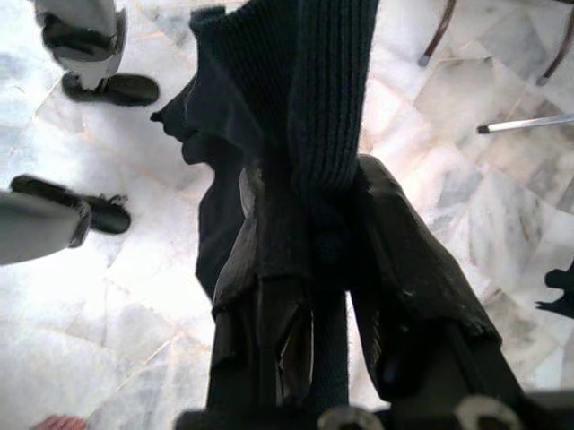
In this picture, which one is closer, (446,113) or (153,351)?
(153,351)

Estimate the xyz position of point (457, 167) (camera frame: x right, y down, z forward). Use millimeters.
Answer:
(500, -128, 1060)

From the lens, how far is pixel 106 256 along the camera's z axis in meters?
0.800

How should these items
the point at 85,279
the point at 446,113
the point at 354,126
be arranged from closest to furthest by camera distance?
the point at 354,126 < the point at 85,279 < the point at 446,113

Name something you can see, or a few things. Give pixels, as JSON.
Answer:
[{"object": "ribbed collar", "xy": [326, 116]}]

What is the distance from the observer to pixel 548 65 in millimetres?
1153

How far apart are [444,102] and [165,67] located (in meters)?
0.768

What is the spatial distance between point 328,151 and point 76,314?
89.4cm

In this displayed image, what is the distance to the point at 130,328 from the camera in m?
0.820

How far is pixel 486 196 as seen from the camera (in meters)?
1.089

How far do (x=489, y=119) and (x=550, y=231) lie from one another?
0.422 meters

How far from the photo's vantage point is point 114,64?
0.518 meters

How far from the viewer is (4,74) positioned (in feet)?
2.435

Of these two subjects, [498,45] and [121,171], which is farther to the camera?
[498,45]

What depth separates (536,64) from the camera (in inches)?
44.86

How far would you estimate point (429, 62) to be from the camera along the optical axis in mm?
1028

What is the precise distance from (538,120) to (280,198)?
117.5cm

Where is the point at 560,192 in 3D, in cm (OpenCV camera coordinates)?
(88.7, -6.3, 117.2)
